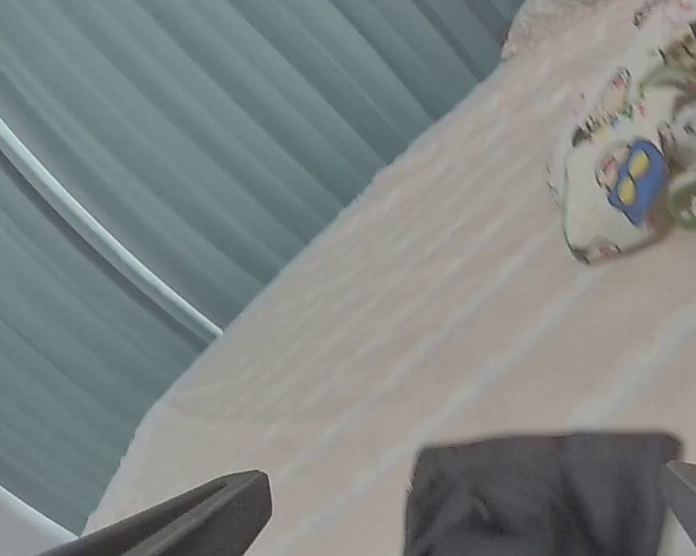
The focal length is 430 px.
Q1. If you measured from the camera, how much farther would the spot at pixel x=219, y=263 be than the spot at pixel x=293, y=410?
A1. About 1.06 m further away.

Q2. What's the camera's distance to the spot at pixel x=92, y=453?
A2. 1.80 m from the camera.

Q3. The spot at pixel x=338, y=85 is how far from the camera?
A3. 1.31 m.

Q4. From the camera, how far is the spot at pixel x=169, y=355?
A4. It's roughly 1.62 m from the lens.

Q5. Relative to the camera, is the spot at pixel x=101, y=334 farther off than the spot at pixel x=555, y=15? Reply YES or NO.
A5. YES

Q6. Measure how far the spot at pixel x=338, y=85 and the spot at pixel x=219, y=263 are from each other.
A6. approx 0.72 m

